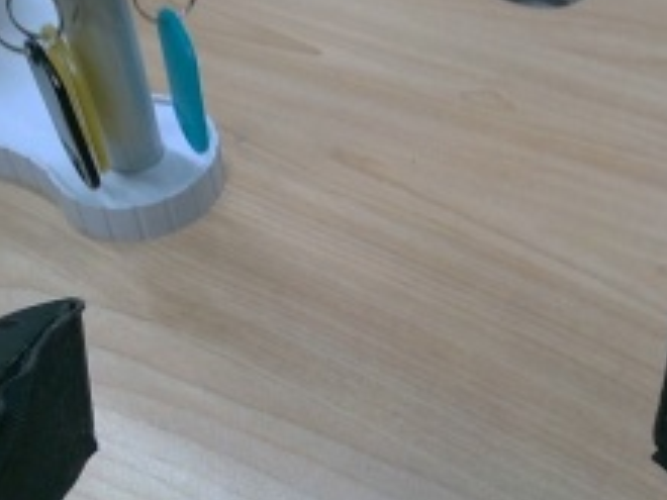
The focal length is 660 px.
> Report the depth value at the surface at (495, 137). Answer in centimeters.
25.1 cm
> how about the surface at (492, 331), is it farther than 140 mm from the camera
Yep
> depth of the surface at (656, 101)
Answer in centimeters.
26.5 cm
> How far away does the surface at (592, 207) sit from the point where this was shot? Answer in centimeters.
22.7 cm
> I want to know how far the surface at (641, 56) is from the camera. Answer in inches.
11.2 in
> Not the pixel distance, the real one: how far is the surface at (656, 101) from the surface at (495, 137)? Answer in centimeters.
7.0 cm
